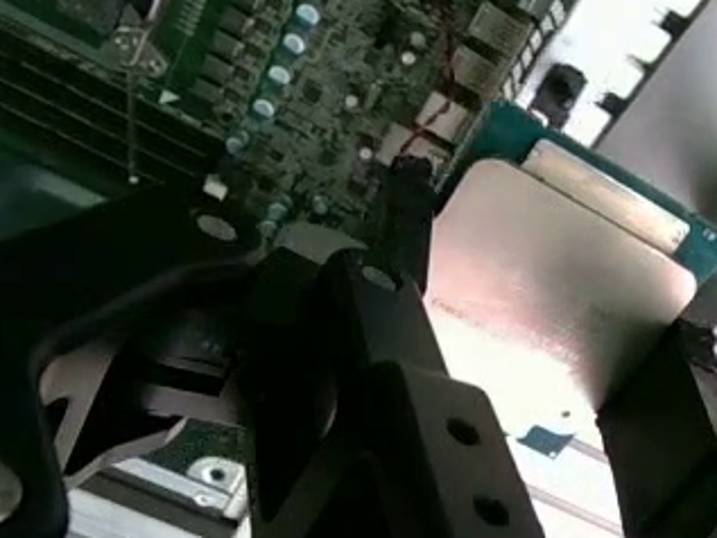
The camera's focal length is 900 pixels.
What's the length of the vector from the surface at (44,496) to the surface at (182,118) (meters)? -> It's about 0.325 m.
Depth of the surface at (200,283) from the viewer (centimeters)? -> It's roughly 10.1 cm from the lens.
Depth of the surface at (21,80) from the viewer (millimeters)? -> The surface at (21,80) sits about 378 mm away.
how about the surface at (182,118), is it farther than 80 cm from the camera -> No
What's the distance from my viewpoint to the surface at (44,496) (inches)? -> Estimated at 2.6 in.
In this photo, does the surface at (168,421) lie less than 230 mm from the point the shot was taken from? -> Yes
